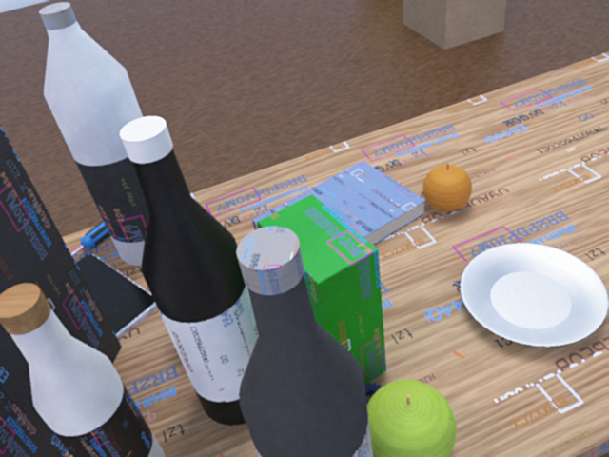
**Question:** From where this photo was taken, how far away is the bottle located at <74, 383>?
(1) 0.200 m
(2) 0.403 m
**Answer:** 2

**Question:** If I'm looking through this camera, how far away is the spot at <41, 10>?
(1) 0.844 m
(2) 1.275 m
(3) 0.559 m
**Answer:** 3

**Question:** Hey, which is nearer the camera, the spot at <39, 365> or the spot at <139, 262>?
(1) the spot at <139, 262>
(2) the spot at <39, 365>
**Answer:** 2

**Question:** Say the depth of the plate located at <534, 294>.
(1) 0.606 m
(2) 0.320 m
(3) 0.169 m
**Answer:** 1

**Question:** What's the distance from my viewpoint to the spot at <127, 301>?
(1) 0.433 m
(2) 0.673 m
**Answer:** 2

**Question:** Report the depth value at the spot at <379, 172>.
(1) 0.773 m
(2) 4.762 m
(3) 2.598 m
(4) 1.417 m
**Answer:** 1

**Question:** How much more distant than the spot at <587, 450> is the spot at <254, 149>?
(1) 0.313 m
(2) 1.061 m
(3) 1.954 m
(4) 0.577 m
**Answer:** 3

**Question:** Distance between the plate located at <534, 294> and the bottle located at <74, 383> please
(1) 0.863 m
(2) 0.453 m
(3) 1.645 m
(4) 3.135 m
**Answer:** 2

